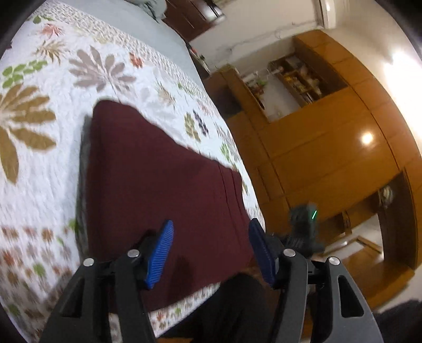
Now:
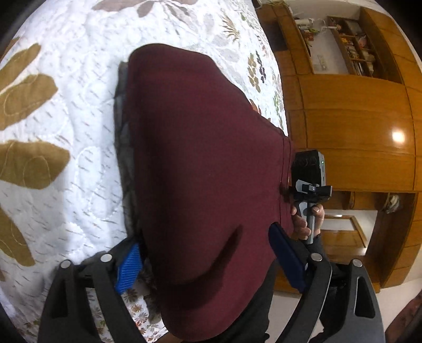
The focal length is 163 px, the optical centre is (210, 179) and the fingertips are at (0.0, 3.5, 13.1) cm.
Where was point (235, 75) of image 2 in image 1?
[170, 129]
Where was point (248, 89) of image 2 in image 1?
[185, 140]
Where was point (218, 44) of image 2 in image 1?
[152, 108]
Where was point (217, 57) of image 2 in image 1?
[150, 117]
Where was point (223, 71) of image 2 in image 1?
[156, 126]
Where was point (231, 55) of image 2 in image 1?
[165, 115]
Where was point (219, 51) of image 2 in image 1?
[153, 113]
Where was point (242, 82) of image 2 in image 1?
[178, 134]
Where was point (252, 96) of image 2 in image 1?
[190, 145]
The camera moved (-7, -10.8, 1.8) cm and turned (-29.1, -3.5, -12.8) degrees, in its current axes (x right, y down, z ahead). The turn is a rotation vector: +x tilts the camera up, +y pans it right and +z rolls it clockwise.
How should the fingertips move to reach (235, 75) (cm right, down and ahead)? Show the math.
Same point in image 1: (170, 129)
Lens distortion: too large to triangulate
Estimated depth: about 23.0 cm
Right of the camera: about 4.2 cm
Down from the camera: about -17.5 cm
Offset = (right, down, depth) - fingertips = (4.2, -17.5, 23.0) - (0.0, 3.5, 13.1) = (4.2, -21.0, 9.9) cm
Between the fingers? no
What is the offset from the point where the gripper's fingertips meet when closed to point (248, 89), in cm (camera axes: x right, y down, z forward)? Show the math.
Same point in image 1: (185, 140)
Lens distortion: too large to triangulate
Estimated depth: about 27.4 cm
Right of the camera: about 7.4 cm
Down from the camera: about -17.5 cm
Offset = (right, down, depth) - fingertips = (7.4, -17.5, 27.4) - (0.0, 3.5, 13.1) = (7.4, -21.0, 14.3) cm
Between the fingers? no
